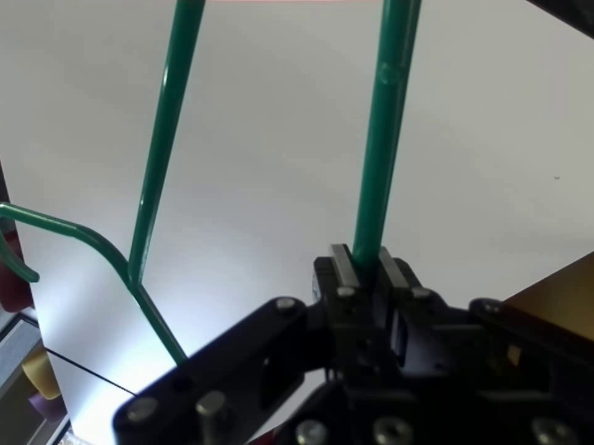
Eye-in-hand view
Query: Give the pixel coordinates of any bar.
Result: x=388, y=123
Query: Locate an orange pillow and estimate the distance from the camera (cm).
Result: not in frame
Query: Looking at this photo, would you say point x=90, y=357 is nearer to the camera than point x=586, y=190? Reply YES or NO.
Result: NO
Query: Point x=207, y=221 — depth, in cm?
Result: approximately 61.9 centimeters
